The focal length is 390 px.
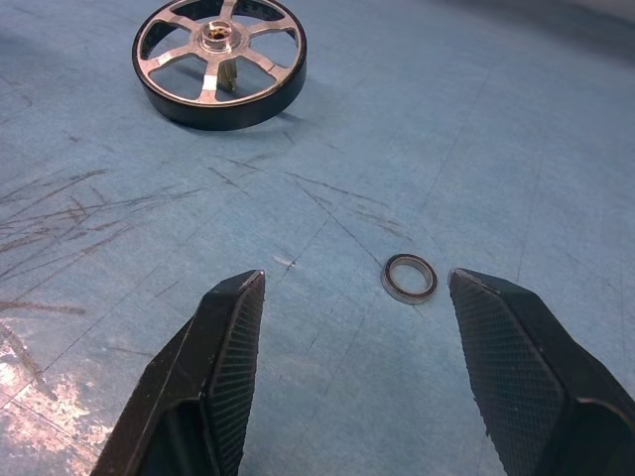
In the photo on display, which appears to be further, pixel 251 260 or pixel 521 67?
pixel 521 67

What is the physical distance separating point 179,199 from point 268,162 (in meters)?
0.045

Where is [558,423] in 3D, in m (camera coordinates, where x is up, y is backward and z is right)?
(-0.029, -0.060, 0.038)

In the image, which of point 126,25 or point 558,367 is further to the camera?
point 126,25

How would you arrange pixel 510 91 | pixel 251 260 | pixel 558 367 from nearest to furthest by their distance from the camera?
pixel 558 367 < pixel 251 260 < pixel 510 91

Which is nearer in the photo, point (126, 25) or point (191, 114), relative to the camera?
point (191, 114)

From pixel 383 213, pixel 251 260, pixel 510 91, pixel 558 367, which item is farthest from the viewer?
pixel 510 91

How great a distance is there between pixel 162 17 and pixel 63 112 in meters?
0.069

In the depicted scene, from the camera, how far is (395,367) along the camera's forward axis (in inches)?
4.94

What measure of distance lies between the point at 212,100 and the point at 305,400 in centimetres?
13.3

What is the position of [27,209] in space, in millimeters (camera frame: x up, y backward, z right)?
(11, -142, -104)

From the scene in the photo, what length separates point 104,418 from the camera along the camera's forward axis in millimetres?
104

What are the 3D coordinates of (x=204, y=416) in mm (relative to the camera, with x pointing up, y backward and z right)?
(-28, -62, -17)

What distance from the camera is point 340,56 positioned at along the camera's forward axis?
0.865ft

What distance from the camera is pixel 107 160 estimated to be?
16.5 cm

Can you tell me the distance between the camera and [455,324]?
139mm

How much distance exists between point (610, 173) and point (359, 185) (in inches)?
6.26

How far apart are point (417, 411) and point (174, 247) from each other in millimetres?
98

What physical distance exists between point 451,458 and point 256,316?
0.069 meters

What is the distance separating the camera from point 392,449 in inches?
4.30

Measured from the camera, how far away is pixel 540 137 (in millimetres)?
236

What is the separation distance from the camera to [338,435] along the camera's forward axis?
0.110m

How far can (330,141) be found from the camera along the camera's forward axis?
197 mm
